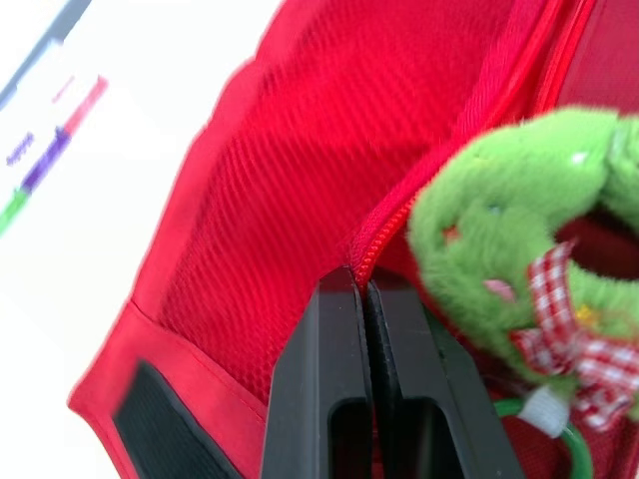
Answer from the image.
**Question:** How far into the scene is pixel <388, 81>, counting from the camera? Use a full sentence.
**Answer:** The estimated depth of pixel <388, 81> from the camera is 12.1 cm.

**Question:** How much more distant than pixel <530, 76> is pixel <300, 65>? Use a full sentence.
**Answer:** From the camera, pixel <300, 65> is more distant than pixel <530, 76> by 4.5 cm.

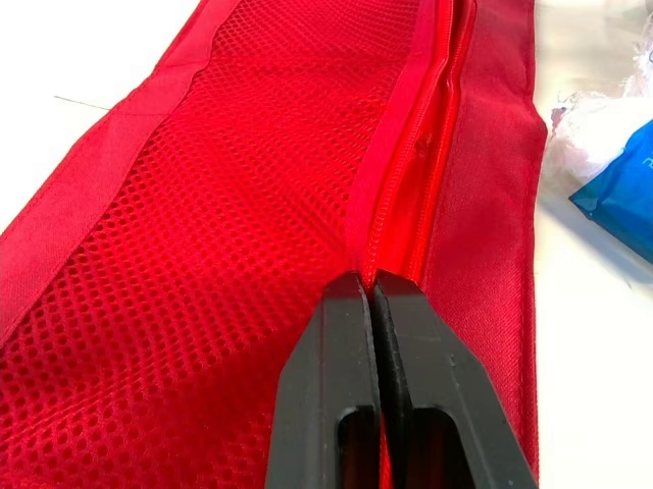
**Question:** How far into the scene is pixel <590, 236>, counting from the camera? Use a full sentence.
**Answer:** The estimated depth of pixel <590, 236> from the camera is 12.6 cm.

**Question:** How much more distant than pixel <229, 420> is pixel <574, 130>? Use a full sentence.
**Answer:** From the camera, pixel <574, 130> is more distant than pixel <229, 420> by 3.3 cm.

